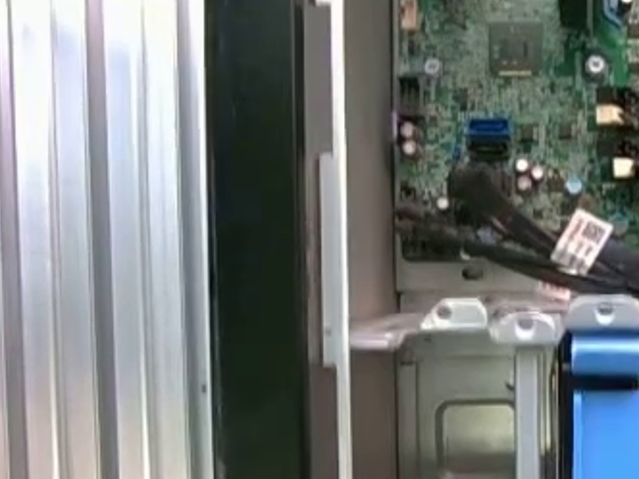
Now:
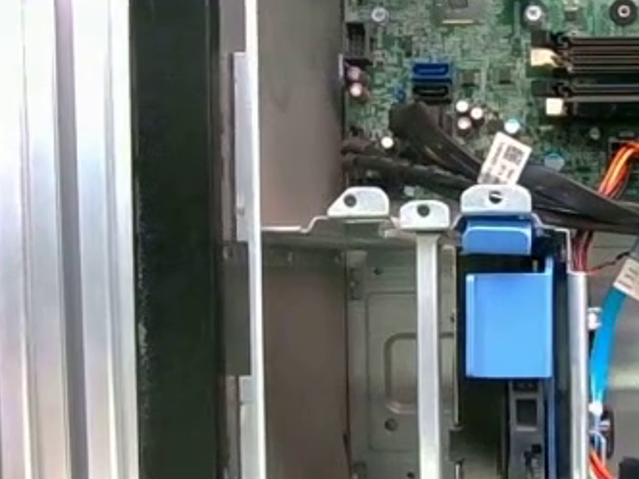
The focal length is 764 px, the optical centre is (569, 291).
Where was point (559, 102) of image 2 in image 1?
[627, 164]
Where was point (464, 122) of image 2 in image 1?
[524, 181]
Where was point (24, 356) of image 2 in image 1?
[54, 423]
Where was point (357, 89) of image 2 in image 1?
[410, 147]
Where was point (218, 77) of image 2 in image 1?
[304, 184]
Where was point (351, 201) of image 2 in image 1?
[445, 313]
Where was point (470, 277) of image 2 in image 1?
[577, 396]
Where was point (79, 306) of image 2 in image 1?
[113, 370]
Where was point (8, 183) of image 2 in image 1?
[38, 241]
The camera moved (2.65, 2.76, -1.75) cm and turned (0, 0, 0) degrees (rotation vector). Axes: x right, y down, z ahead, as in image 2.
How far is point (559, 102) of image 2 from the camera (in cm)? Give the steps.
Match in image 1: (627, 164)
Lens distortion: small
With the camera's turn undone = (627, 164) rotated by (0, 0, 0) degrees = (627, 164)
Shift in x = 627 − 559 = 68 px
Pixels from centre = 627 − 569 = 58 px
Depth = (focal length × move right − pixels from centre × move ahead) ÷ shift = (764 × 2.65 − 58 × (-1.75)) ÷ 68 = (2024.6 − (-101.5)) ÷ 68 = 2126.1 ÷ 68 = 31.3 cm
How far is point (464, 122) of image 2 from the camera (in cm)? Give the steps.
Match in image 1: (524, 181)
Lens distortion: small
With the camera's turn undone = (524, 181) rotated by (0, 0, 0) degrees = (524, 181)
Shift in x = 524 − 464 = 60 px
Pixels from centre = 524 − 569 = -45 px
Depth = (focal length × move right − pixels from centre × move ahead) ÷ shift = (764 × 2.65 − (-45) × (-1.75)) ÷ 60 = (2024.6 − 78.75) ÷ 60 = 1945.85 ÷ 60 = 32.4 cm
